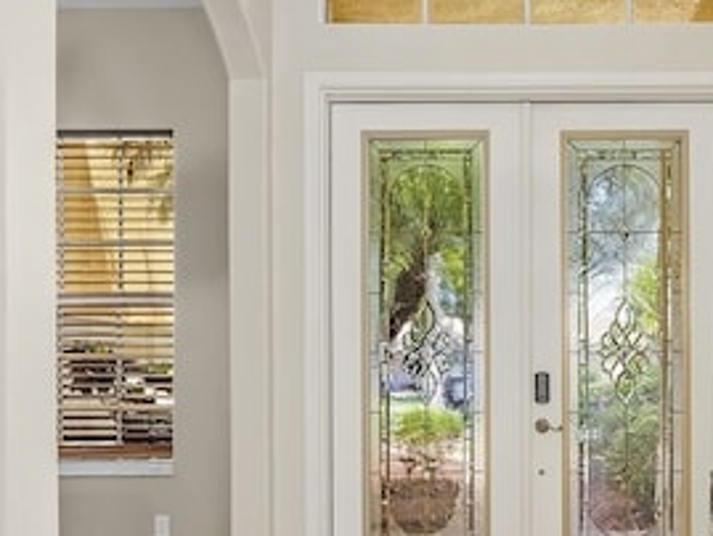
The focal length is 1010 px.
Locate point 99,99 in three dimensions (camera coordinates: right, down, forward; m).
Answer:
(-1.27, -0.84, 5.54)

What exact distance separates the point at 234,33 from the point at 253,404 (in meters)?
1.56

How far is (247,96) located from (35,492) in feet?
8.39

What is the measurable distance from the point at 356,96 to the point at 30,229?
2.45m

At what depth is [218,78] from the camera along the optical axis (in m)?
5.45

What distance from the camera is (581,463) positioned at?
445 cm

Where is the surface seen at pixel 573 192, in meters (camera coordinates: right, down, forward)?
(0.99, -0.35, 4.55)

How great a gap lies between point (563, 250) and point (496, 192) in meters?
0.40

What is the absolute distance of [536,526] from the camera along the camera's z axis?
14.6 feet

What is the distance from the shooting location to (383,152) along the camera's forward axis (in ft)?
15.5

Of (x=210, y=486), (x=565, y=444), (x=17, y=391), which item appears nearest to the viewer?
(x=17, y=391)

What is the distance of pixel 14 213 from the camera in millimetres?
2367

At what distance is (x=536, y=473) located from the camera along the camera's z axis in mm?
4471

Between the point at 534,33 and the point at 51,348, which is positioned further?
the point at 534,33

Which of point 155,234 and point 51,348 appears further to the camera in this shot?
point 155,234

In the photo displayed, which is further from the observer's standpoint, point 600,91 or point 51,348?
point 600,91

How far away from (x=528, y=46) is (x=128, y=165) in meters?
2.21

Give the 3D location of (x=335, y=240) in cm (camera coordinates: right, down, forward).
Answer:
(-8, -12, 470)

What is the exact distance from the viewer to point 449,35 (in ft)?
15.1

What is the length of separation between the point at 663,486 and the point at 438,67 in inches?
84.5

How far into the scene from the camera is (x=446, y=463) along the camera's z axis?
4.57m

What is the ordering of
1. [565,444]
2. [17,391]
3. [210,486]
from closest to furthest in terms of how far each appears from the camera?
[17,391] < [565,444] < [210,486]

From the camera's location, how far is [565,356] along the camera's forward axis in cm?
448
